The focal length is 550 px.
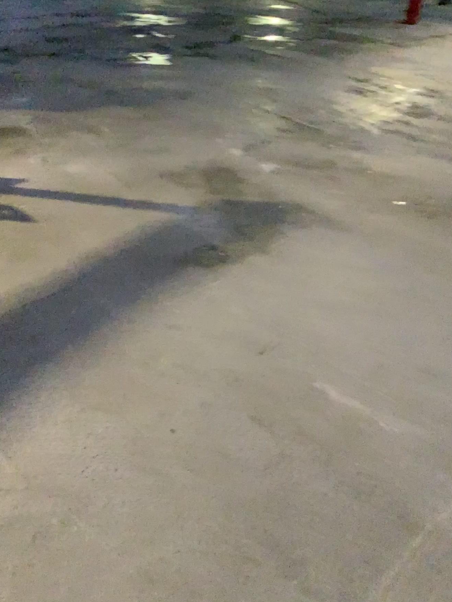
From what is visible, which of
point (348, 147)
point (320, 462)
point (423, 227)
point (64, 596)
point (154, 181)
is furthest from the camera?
point (348, 147)

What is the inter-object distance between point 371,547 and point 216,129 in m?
3.58

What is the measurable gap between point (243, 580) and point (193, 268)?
4.89 ft

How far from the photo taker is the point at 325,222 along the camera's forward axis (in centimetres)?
313

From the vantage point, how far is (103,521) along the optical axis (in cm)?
148

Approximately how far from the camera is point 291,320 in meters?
2.29

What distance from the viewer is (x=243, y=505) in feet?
5.06

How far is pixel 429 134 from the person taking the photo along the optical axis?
4595mm

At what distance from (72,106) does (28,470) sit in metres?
3.82

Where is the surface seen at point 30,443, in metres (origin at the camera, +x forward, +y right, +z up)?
(1.68, -0.60, -0.44)

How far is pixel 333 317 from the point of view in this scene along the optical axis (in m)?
2.33

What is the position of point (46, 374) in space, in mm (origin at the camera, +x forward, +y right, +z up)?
(1926, -636, -260)

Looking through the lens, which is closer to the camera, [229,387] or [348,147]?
[229,387]

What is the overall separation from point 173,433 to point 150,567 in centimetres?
44

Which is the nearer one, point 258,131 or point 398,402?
point 398,402

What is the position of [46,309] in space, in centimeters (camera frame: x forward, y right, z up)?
(223, -74, -4)

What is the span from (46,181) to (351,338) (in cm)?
212

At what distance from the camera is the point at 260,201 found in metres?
3.29

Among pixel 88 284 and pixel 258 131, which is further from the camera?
pixel 258 131

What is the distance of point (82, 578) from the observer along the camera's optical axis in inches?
53.5

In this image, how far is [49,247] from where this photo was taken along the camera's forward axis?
8.67ft

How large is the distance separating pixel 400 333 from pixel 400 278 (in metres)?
0.47

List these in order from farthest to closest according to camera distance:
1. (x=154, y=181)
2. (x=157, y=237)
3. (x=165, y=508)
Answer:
(x=154, y=181), (x=157, y=237), (x=165, y=508)
